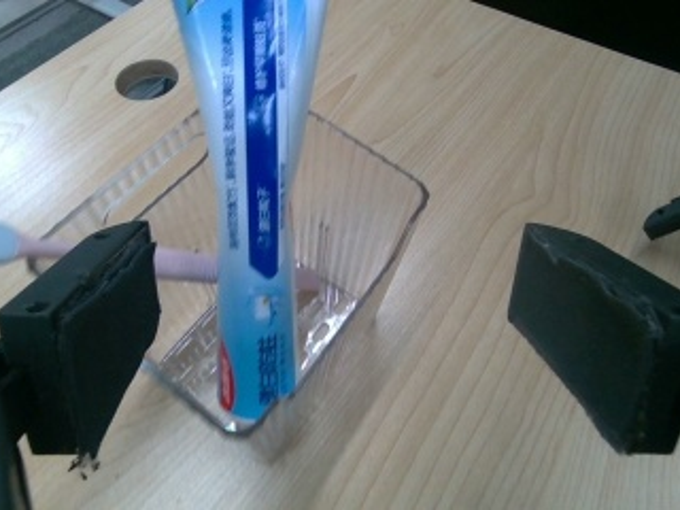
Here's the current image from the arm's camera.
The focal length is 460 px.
Question: Would the spot at pixel x=466, y=126 be farther from the viewpoint than the spot at pixel x=326, y=30?
Answer: No

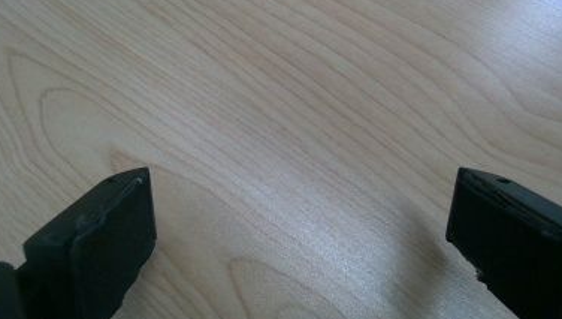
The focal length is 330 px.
Question: Would the spot at pixel x=127, y=274 be farther from the viewpoint than the spot at pixel x=453, y=298?
Answer: No

